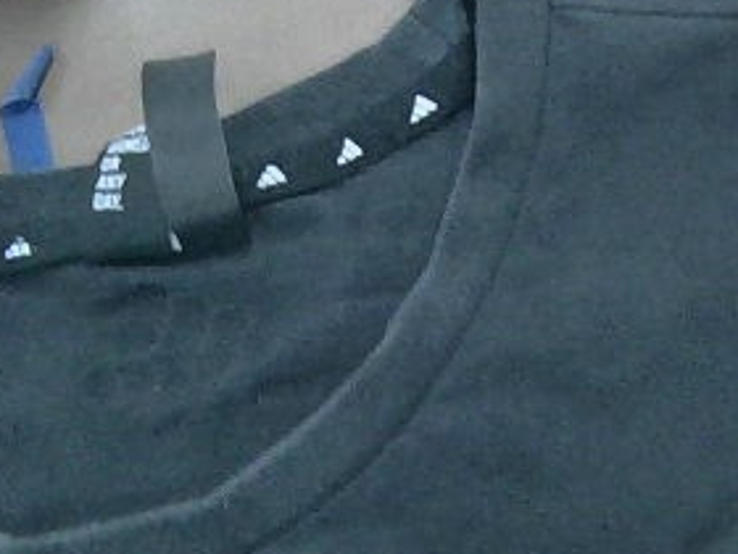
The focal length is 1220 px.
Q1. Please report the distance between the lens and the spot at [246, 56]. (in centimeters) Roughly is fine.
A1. 29 cm

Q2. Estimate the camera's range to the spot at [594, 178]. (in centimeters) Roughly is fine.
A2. 26 cm

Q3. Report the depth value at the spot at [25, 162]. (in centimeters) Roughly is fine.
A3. 29 cm

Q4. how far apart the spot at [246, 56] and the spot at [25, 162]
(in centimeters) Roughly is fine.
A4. 6 cm

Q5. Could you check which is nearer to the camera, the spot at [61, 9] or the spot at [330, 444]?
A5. The spot at [330, 444]

